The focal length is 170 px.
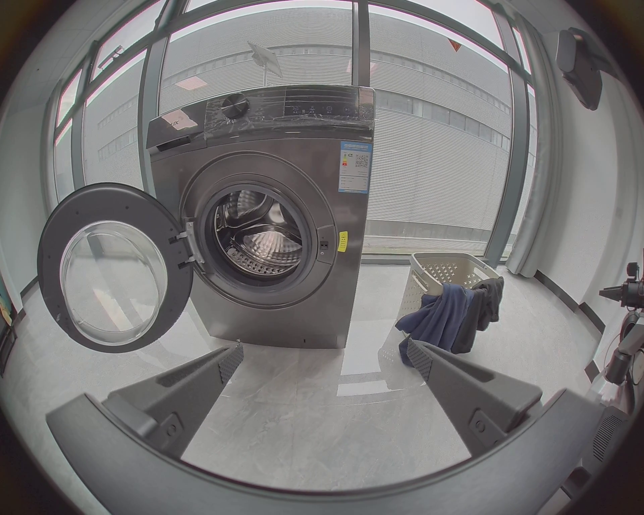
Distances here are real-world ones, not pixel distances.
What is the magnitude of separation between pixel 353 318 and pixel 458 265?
1.967 ft

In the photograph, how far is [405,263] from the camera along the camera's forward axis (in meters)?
1.309

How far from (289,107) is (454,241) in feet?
5.390

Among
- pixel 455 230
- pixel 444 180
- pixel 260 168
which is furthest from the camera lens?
pixel 455 230

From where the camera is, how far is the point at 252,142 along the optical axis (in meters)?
0.323

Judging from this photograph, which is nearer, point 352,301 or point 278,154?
point 278,154

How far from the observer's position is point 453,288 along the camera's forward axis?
0.460 m

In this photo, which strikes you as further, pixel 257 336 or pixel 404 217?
pixel 404 217

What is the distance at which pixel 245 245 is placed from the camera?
0.769 m

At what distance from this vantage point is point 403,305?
0.744 m

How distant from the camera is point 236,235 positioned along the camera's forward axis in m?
0.759

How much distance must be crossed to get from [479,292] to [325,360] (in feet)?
2.099

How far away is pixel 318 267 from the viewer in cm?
48.0

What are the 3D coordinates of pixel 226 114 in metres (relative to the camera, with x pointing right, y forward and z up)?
(-0.207, 0.282, 0.311)

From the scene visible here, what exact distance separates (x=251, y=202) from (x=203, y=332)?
646 millimetres

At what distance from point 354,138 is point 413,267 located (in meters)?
0.522

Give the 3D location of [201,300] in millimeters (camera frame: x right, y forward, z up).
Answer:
(-438, 551, -159)

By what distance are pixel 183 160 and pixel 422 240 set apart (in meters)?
1.550

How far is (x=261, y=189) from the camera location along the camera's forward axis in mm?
377

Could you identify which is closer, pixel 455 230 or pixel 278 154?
pixel 278 154

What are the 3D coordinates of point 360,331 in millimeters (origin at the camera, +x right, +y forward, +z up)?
(182, 764, -343)

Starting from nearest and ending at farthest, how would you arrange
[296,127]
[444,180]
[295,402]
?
[296,127] → [295,402] → [444,180]

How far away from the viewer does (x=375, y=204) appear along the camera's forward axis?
118.5 centimetres
